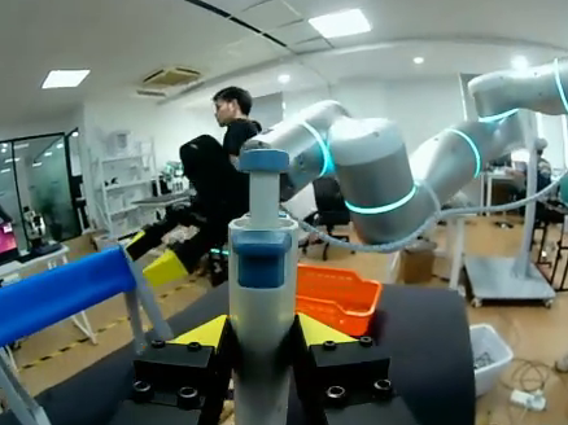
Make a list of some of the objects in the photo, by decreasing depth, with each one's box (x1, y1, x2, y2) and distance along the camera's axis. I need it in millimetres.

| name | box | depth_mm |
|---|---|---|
| cardboard box | [64, 233, 96, 260] | 4325 |
| cardboard box | [91, 231, 117, 251] | 3789 |
| black office chair | [301, 178, 350, 260] | 3054 |
| cardboard box | [399, 240, 436, 284] | 2003 |
| orange plastic basket | [296, 264, 383, 337] | 643 |

